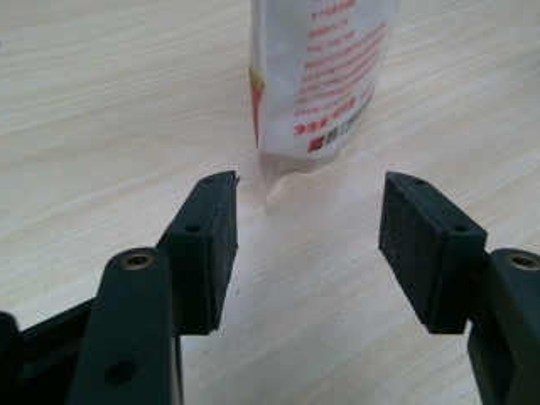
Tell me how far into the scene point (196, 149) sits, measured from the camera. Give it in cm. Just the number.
19.8

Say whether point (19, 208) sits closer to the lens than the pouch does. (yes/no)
No.

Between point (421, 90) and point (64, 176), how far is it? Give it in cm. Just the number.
21.6

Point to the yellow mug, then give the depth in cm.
Yellow mug not found.

